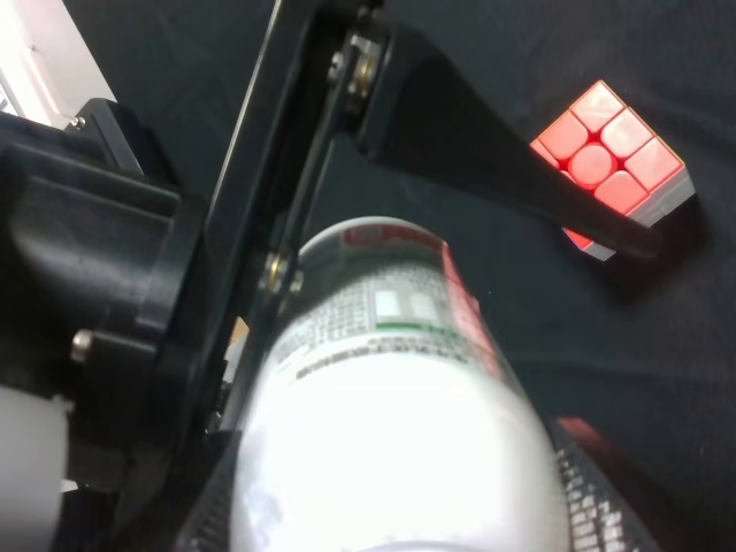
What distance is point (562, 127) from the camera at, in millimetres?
326 millimetres.
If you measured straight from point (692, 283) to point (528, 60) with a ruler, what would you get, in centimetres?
15.2 centimetres.
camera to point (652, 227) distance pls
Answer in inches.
14.2 inches.
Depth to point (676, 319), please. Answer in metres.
0.352 metres.
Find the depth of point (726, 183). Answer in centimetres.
34.5 centimetres.
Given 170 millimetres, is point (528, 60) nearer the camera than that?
Nope.
